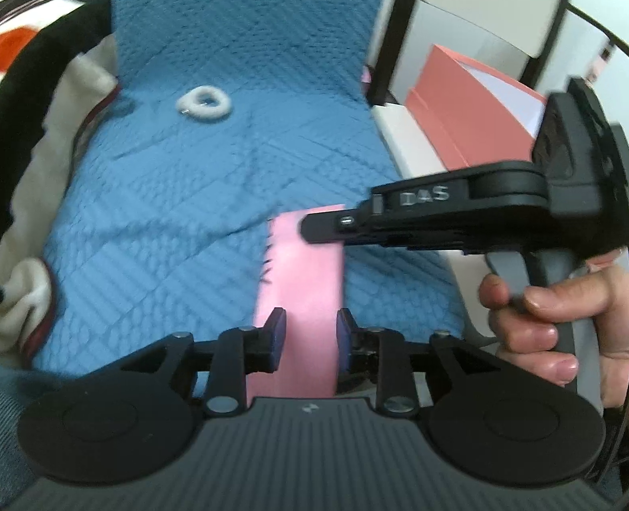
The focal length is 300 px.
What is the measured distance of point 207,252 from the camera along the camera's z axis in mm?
231

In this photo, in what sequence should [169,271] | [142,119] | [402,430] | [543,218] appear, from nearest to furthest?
[402,430] < [543,218] < [169,271] < [142,119]

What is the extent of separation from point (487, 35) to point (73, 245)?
96.3 cm

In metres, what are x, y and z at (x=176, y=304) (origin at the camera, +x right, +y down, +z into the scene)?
(-0.101, 0.037, 0.205)

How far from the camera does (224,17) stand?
28.9cm

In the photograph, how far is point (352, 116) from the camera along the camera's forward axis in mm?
376

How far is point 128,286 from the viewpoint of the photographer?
20.2cm

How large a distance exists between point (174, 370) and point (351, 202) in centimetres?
24.4

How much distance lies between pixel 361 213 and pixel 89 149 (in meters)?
0.324

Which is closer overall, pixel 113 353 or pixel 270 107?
pixel 113 353

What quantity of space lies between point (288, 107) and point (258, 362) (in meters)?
0.349

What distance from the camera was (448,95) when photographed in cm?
33.6

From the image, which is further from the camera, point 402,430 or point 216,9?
point 216,9

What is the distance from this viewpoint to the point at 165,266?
217mm

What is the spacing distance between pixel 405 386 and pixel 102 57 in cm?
47.8

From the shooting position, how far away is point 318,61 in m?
0.362

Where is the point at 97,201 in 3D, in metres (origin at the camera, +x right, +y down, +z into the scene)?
(-0.207, -0.049, 0.231)

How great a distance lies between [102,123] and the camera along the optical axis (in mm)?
288

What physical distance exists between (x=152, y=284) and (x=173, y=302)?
24 mm

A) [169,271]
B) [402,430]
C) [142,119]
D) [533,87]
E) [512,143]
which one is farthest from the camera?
[533,87]

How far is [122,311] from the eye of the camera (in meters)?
0.191

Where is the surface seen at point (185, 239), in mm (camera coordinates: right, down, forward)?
(-105, -12, 231)

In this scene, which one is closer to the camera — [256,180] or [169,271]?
[169,271]
